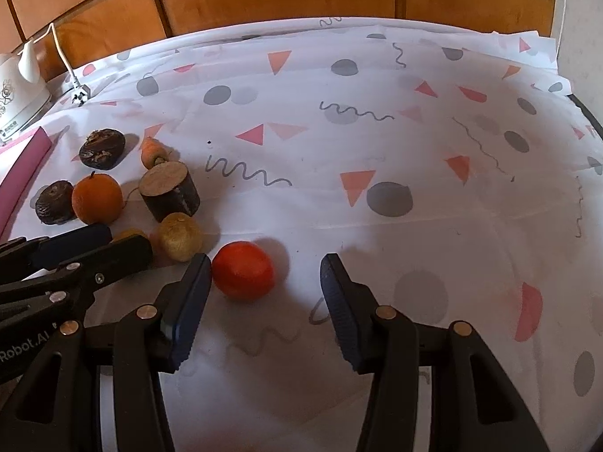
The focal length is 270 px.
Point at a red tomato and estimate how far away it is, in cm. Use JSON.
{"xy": [242, 269], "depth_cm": 11.9}
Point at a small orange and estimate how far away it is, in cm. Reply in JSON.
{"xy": [97, 195], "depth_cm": 15.7}
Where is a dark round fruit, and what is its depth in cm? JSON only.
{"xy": [104, 146], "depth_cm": 21.5}
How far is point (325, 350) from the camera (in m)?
0.105
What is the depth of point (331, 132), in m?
0.210
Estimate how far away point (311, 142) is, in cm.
20.6
